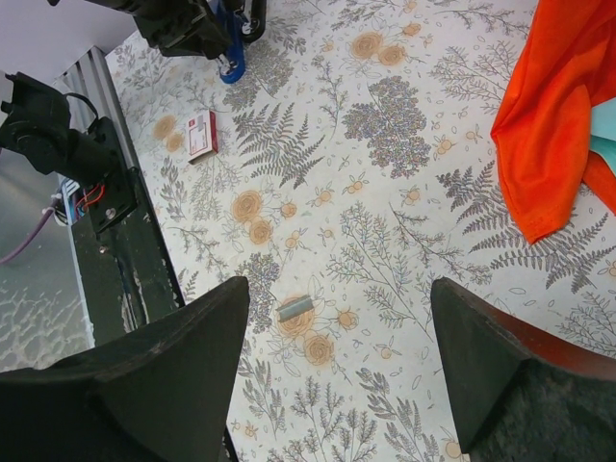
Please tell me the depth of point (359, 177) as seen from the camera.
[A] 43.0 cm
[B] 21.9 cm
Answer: [A]
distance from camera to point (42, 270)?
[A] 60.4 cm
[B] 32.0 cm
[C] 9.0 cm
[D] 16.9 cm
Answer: [A]
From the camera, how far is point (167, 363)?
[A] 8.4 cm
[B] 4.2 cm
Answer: [A]
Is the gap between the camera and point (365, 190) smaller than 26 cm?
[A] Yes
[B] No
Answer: [B]
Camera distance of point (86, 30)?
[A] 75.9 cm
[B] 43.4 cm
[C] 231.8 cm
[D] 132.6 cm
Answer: [A]
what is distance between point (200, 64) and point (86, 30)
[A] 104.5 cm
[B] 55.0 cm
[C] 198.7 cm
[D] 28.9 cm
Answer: [D]
